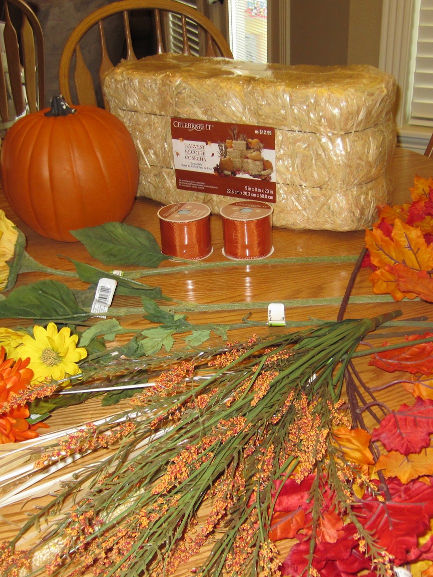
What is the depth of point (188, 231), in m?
0.978
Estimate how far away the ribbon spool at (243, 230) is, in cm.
97.6
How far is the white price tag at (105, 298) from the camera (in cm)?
80.8
